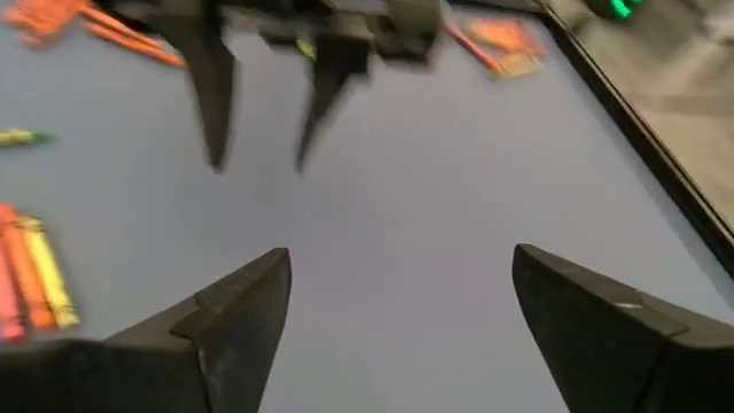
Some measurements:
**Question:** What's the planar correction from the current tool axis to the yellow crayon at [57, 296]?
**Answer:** 18.3 cm to the left, then 6.5 cm down

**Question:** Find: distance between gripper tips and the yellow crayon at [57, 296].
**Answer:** roughly 21.0 cm

